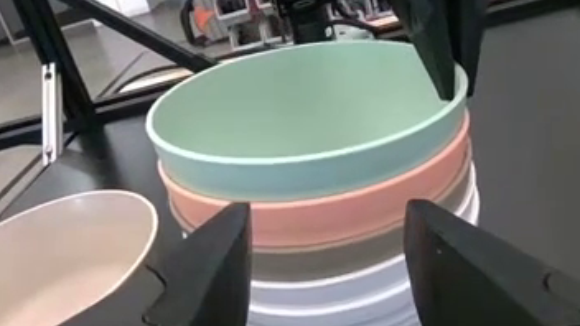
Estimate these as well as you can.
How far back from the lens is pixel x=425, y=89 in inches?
The camera sees pixel x=425, y=89 at a depth of 11.3 inches.

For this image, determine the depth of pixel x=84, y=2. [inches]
The distance between the lens and pixel x=84, y=2 is 28.1 inches.

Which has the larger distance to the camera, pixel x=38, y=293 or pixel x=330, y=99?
Of the pair pixel x=38, y=293 and pixel x=330, y=99, the one farther out is pixel x=38, y=293.

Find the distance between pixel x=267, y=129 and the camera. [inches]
Measured from the camera, pixel x=267, y=129 is 12.5 inches away.

